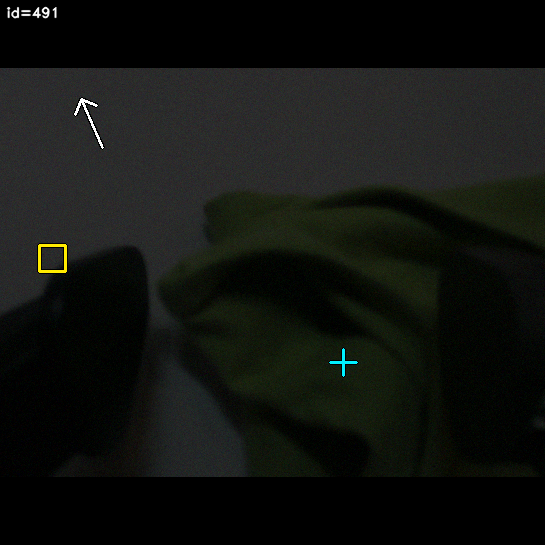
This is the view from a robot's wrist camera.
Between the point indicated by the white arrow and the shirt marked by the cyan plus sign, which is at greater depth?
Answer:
point indicated by the white arrow
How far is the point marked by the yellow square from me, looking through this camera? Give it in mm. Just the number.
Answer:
126
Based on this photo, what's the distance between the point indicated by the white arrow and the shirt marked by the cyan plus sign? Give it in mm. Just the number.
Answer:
96
